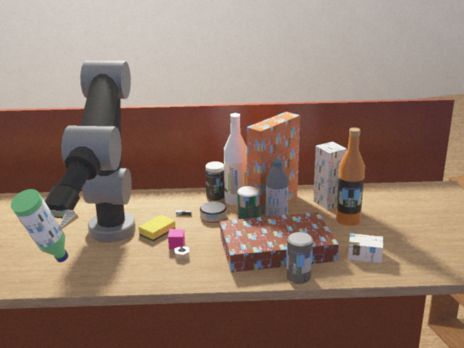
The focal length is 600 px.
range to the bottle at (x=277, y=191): 1.83 m
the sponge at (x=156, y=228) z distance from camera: 1.80 m
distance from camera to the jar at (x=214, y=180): 1.99 m
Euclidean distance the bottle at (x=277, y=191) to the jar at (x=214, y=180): 0.25 m
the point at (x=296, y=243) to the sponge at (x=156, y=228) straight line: 0.47 m
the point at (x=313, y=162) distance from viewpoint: 2.24 m
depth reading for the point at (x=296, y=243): 1.53 m
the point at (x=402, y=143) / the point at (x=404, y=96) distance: 4.01 m
